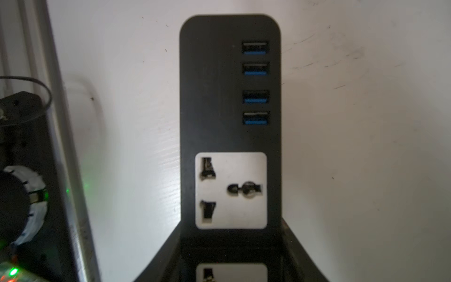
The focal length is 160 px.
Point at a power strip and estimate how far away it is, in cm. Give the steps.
Position in the image: (231, 150)
Edges: (180, 131), (280, 130)
Apparent span = sqrt((280 - 180)^2 + (131 - 130)^2) = 100 px
Actual span: about 4.8 cm
Distance = focal length * actual span / apparent span = 160 * 4.8 / 100 = 7.7 cm
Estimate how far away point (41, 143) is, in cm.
15.5
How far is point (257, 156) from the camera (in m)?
0.074
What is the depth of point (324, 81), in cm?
15.6
